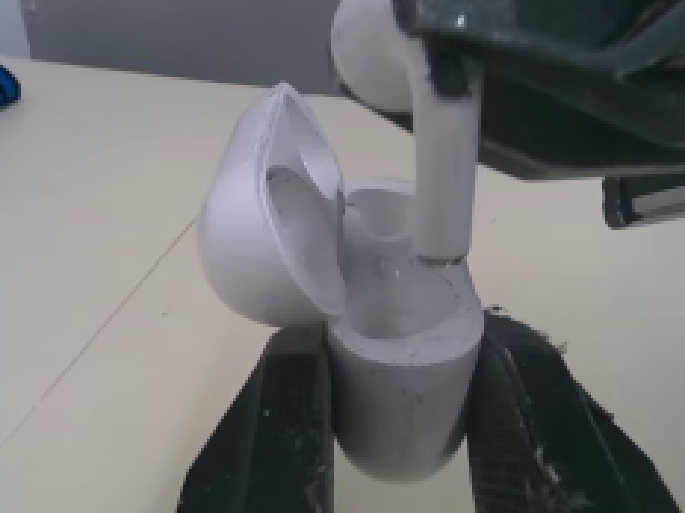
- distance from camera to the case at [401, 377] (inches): 2.9
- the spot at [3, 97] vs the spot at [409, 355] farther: spot at [3, 97]
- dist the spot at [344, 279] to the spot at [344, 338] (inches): 0.4
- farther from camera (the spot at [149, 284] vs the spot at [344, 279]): spot at [149, 284]
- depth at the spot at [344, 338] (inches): 3.0
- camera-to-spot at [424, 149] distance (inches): 2.5
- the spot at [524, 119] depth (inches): 2.5
